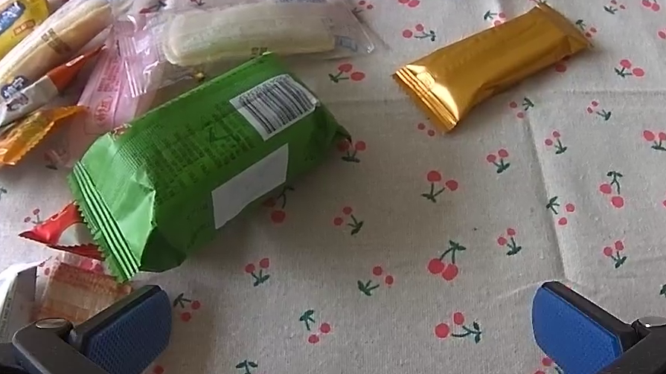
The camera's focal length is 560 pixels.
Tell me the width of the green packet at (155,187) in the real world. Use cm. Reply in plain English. The green packet at (155,187) is roughly 4.9 centimetres across.
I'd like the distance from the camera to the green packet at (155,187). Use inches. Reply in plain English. The green packet at (155,187) appears at a camera distance of 6.9 inches.
